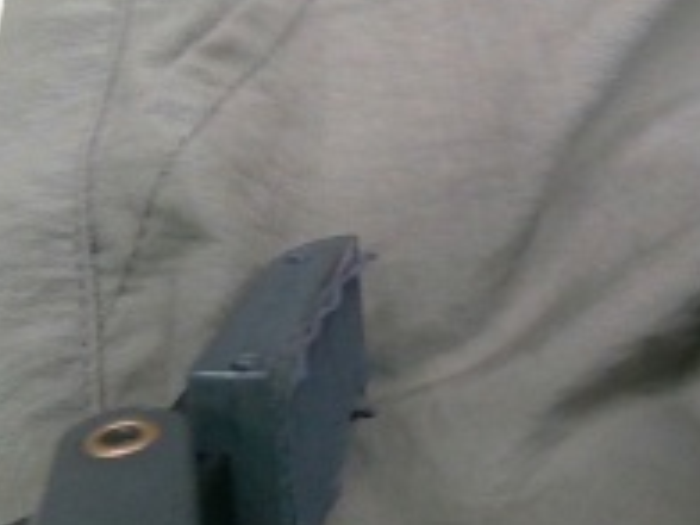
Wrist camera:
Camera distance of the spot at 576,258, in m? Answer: 0.12 m
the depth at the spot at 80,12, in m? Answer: 0.15 m
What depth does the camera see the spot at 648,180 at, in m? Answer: 0.13 m
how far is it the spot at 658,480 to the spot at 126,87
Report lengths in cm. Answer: 10 cm
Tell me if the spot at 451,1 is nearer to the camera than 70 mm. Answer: no
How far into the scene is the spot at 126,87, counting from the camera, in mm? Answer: 134 mm
